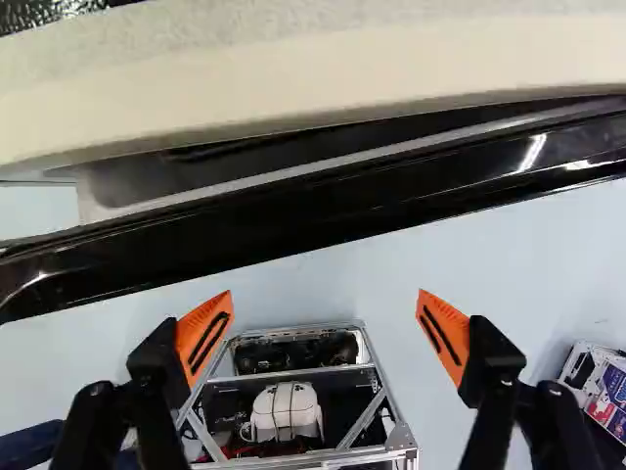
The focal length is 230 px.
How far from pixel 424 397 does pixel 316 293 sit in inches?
30.09

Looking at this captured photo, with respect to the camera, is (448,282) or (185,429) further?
(448,282)

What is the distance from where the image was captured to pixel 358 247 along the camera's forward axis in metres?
0.958

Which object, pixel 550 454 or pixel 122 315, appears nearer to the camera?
pixel 550 454

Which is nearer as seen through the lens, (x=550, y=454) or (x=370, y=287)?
(x=550, y=454)

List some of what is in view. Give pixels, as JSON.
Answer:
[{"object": "pale top slab", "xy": [313, 72]}]

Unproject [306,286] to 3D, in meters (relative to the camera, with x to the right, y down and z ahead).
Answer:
(-0.065, 0.169, 0.966)

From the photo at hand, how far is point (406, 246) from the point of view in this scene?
3.157ft

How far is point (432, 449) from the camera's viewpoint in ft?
3.960

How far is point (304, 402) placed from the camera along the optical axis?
591 mm

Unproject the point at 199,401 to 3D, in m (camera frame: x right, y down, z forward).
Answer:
(-0.347, 0.439, 0.651)

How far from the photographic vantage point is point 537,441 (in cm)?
9.8

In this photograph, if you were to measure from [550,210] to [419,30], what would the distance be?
1.252m

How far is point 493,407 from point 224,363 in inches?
39.56

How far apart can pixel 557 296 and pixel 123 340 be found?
1918 millimetres

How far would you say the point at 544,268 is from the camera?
3.356 ft

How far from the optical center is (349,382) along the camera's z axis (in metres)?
0.700

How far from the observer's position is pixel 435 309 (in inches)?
6.12
